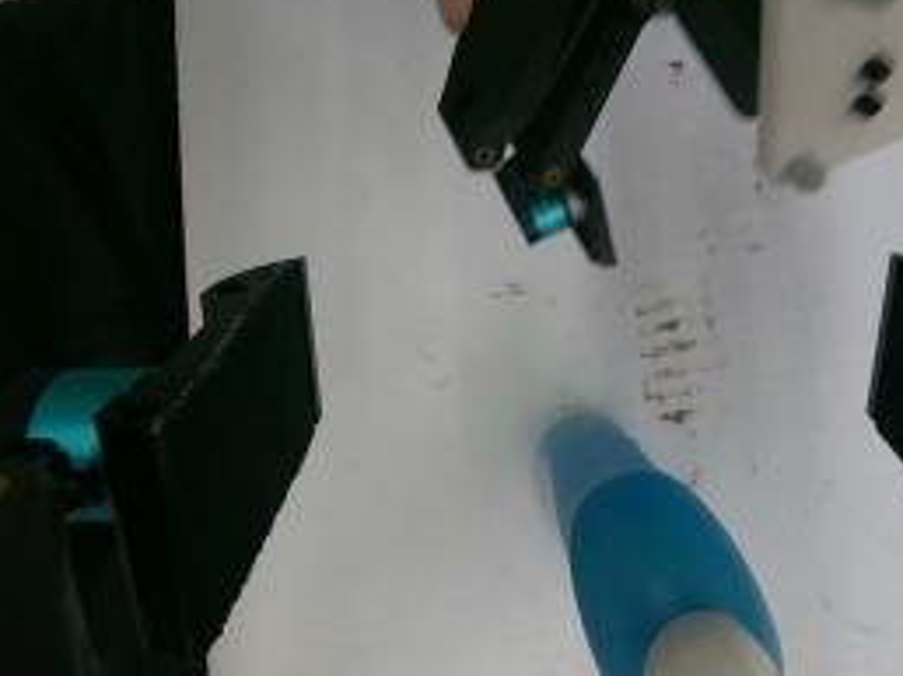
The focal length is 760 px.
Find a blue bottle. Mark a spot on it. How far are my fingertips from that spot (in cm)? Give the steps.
Where the fingertips would meet: pixel (573, 299), depth: about 11.2 cm
Blue bottle: pixel (677, 618), depth: about 19.2 cm
Forward = object depth - fingertip depth = 19.2 - 11.2 = 8.0 cm
Right of the fingertips: about 3.3 cm
Down from the fingertips: about 8.5 cm
Distance = sqrt(forward^2 + right^2 + down^2) = sqrt(8.0^2 + 3.3^2 + 8.5^2) = 12.1 cm
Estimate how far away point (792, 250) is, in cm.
39.2
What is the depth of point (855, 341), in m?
0.389
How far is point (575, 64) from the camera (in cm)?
17.2
